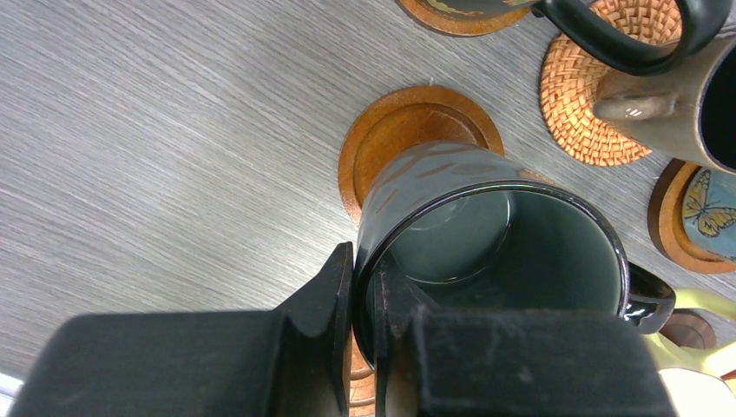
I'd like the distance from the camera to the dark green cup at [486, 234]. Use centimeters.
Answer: 19.1 cm
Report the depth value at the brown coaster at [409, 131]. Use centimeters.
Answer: 23.4 cm
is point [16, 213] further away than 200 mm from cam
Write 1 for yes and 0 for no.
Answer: 1
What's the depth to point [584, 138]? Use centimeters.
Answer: 24.7 cm
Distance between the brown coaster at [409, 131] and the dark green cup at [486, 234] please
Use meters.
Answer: 0.083 m
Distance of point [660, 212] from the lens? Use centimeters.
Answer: 26.2 cm
